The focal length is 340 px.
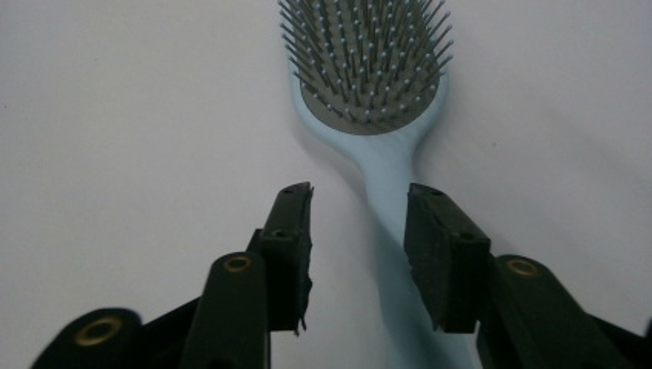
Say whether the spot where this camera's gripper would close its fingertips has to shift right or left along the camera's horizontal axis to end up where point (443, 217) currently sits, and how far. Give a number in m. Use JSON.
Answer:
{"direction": "right", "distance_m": 0.019}

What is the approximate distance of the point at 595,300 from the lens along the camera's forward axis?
0.128 meters

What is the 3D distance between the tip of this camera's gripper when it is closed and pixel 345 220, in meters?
0.040

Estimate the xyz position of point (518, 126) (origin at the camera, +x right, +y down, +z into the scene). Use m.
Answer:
(0.089, -0.027, 0.153)

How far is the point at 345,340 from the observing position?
0.445 feet

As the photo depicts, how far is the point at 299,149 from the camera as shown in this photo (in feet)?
0.540

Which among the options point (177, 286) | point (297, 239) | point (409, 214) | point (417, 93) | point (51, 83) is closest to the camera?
point (297, 239)

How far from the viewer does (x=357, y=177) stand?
156mm

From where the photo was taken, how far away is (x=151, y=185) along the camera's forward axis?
0.557ft

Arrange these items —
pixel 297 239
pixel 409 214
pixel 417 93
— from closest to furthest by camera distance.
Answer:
pixel 297 239 → pixel 409 214 → pixel 417 93

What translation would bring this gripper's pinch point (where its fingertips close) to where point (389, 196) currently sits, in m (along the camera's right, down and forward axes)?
(0.014, -0.002, 0.007)

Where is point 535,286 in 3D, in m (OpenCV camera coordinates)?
(0.038, 0.019, 0.061)

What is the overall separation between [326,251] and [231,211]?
1.96 inches

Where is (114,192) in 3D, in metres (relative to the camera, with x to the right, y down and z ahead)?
(-0.109, 0.004, 0.171)

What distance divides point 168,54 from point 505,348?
211mm

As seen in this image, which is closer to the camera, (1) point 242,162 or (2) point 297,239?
(2) point 297,239

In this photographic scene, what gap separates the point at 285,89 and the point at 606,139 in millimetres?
151

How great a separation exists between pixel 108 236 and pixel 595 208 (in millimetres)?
222

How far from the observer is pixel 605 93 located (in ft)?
0.501

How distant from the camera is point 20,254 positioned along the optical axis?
167mm

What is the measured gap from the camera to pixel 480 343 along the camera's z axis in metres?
0.070

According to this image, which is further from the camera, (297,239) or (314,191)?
(314,191)

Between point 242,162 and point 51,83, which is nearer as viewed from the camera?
point 242,162

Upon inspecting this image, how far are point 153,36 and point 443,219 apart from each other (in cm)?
20.4

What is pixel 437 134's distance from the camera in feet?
0.517

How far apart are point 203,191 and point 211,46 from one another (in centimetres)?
8.7

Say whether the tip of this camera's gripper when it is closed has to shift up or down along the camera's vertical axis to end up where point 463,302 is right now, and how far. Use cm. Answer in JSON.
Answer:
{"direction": "down", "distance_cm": 1.9}
